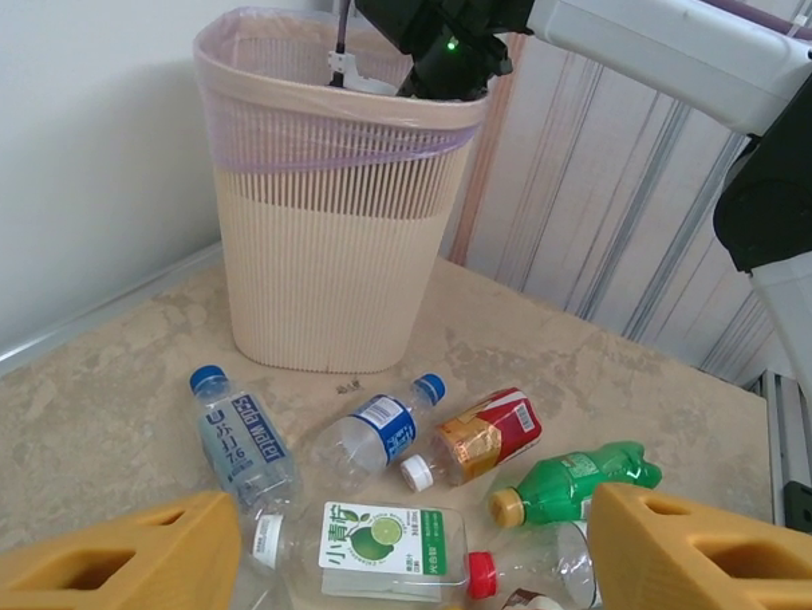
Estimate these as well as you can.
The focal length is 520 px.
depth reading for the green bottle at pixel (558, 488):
0.43 meters.
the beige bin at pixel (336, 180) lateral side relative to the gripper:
Left.
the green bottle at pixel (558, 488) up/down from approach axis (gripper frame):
Down by 0.24 meters.
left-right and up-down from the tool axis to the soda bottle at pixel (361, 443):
Left by 0.04 meters; down by 0.21 meters.
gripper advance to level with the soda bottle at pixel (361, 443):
0.28 meters.
